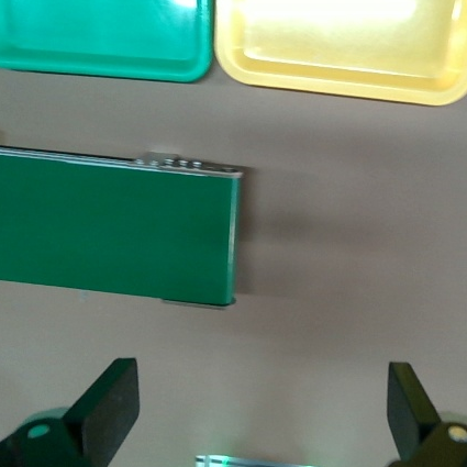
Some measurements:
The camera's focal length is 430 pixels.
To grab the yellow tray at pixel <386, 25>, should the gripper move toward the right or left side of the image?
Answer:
right
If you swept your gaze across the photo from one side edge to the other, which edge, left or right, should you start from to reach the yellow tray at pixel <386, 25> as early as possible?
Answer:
right
